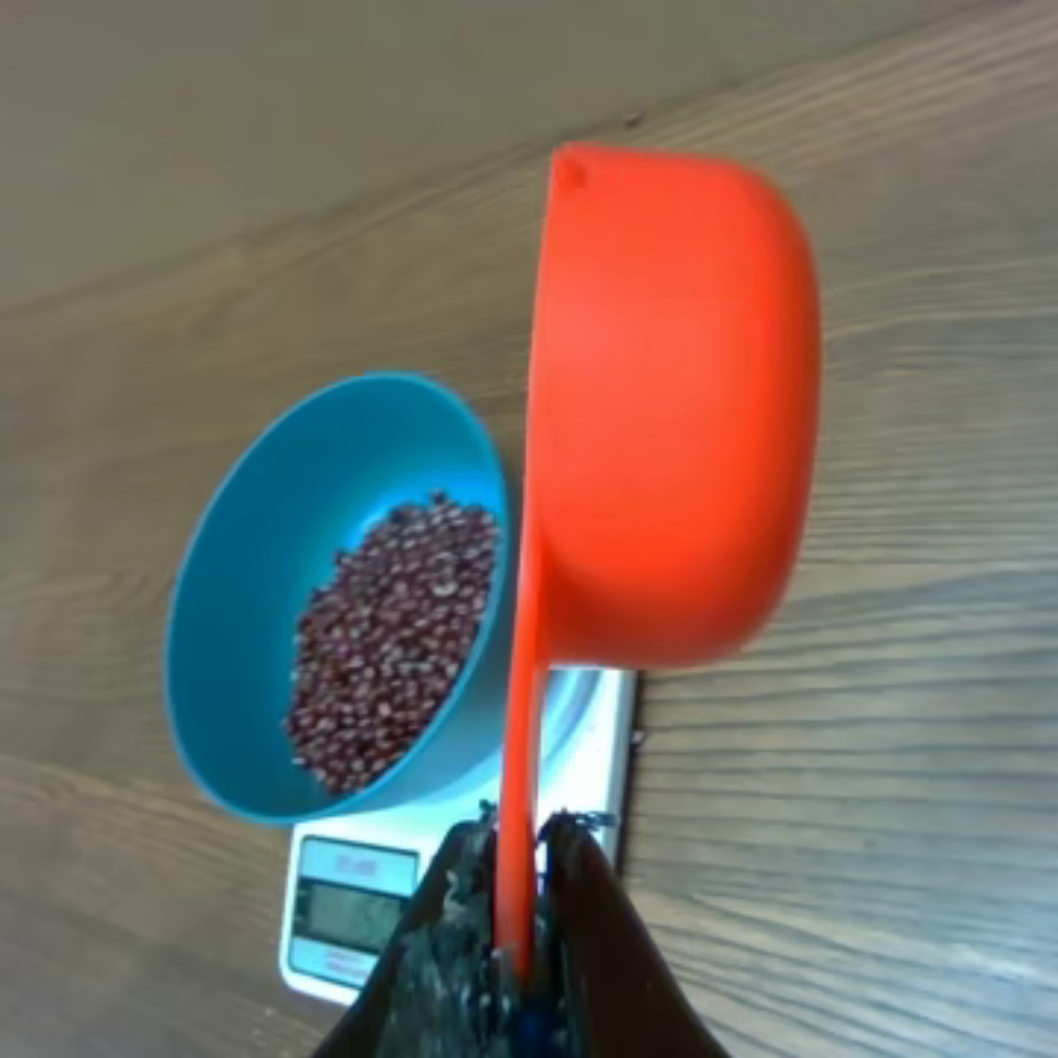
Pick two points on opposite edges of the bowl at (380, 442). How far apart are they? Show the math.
Physical size ≈ 16.8 cm
Edge pixels: (322, 816), (359, 377)
Size in the image = √((359 − 322)² + (816 − 377)²) = 441 px
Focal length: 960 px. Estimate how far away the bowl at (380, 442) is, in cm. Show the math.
Depth = focal length × physical size ÷ size in the image = 960 × 16.8 ÷ 441 = 36.6 cm
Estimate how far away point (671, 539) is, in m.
0.10
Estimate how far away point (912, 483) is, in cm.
34.7
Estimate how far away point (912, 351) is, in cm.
36.5
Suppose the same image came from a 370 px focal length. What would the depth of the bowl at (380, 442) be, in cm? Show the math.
Depth = focal length × physical size ÷ size in the image = 370 × 16.8 ÷ 441 = 14.1 cm
